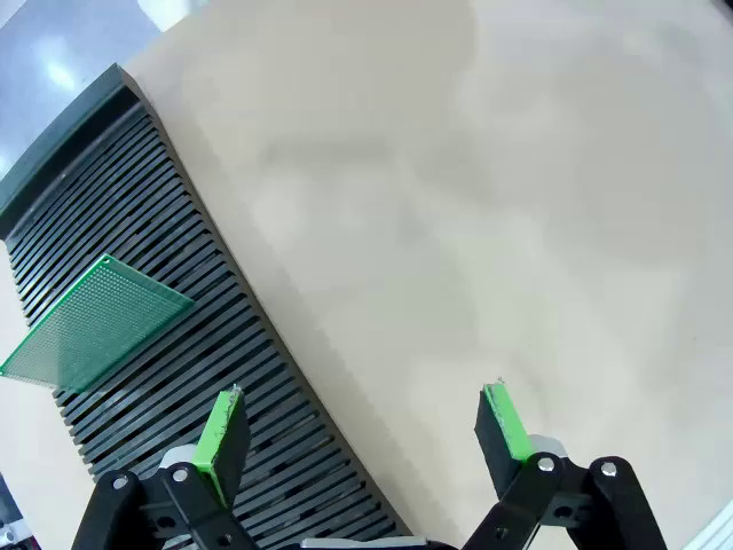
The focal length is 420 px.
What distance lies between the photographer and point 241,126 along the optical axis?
275 mm

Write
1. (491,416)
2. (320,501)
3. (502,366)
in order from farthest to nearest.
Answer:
(502,366), (320,501), (491,416)

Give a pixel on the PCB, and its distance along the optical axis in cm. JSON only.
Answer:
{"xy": [99, 320], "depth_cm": 19.7}

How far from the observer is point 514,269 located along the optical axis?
24.5 cm

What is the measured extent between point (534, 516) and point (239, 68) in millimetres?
329

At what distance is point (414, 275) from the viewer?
0.250 metres

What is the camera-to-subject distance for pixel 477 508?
22.5 cm

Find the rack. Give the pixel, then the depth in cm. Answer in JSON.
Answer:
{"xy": [172, 229], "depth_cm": 24.5}

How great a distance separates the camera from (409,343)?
244 mm

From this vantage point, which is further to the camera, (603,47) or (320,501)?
(603,47)

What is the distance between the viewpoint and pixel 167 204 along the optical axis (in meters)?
0.248

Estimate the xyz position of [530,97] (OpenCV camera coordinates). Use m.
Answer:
(0.117, -0.130, 0.260)

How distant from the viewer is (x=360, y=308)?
9.84 inches

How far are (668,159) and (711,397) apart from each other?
0.179 metres

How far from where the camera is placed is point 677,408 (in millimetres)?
220

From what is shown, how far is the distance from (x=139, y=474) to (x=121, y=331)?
0.097 metres

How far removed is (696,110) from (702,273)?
0.143m

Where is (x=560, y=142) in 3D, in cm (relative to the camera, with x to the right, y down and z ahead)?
(13.4, -9.5, 25.4)
